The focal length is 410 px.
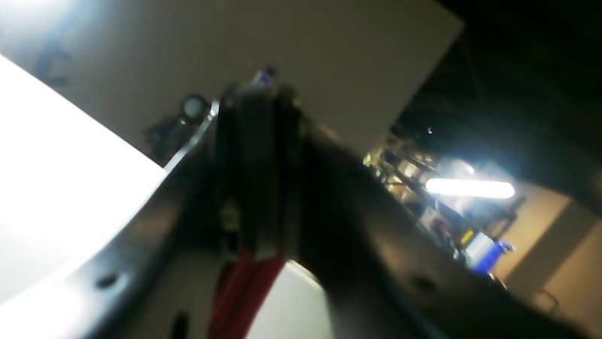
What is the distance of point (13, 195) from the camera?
61.1 centimetres

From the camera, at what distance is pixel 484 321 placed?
5.4cm

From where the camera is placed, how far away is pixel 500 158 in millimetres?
3554

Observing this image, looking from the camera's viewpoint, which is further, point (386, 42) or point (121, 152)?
point (386, 42)

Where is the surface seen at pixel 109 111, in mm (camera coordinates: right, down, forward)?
(-1139, -344, 2355)

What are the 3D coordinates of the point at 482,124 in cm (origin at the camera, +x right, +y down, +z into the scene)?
(147.4, -37.2, 347.7)

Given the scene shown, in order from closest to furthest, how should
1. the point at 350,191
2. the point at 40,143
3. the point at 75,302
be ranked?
the point at 75,302, the point at 350,191, the point at 40,143

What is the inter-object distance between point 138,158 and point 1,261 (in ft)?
0.920

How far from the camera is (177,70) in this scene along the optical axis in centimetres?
235.4

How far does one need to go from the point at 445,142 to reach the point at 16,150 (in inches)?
130.46

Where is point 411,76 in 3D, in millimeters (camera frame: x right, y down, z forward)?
(688, -587, 2621)

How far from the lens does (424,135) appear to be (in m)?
3.463

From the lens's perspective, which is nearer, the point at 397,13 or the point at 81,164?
the point at 81,164

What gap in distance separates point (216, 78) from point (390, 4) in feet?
3.710

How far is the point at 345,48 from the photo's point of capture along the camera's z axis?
2497 mm

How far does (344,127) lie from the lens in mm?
2628

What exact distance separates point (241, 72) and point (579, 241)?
3180 millimetres

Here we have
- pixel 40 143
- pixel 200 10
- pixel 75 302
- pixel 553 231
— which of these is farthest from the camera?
pixel 553 231

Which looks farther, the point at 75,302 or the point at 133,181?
the point at 133,181

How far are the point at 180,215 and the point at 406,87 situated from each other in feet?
8.872

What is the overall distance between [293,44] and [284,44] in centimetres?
5.5

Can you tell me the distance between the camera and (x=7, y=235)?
0.621 meters

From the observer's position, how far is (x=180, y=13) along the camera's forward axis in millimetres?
2282
